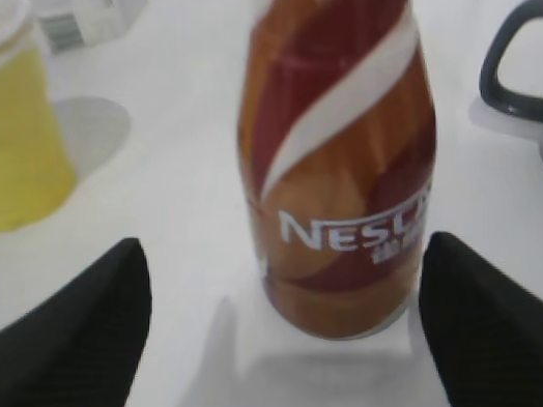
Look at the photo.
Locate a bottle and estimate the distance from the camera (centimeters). <340, 148>, 11 cm
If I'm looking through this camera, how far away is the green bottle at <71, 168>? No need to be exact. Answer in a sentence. I can't see the green bottle here.
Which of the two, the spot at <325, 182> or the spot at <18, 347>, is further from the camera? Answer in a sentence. That would be the spot at <325, 182>.
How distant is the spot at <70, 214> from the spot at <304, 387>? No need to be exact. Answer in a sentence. My estimate is 13 cm.
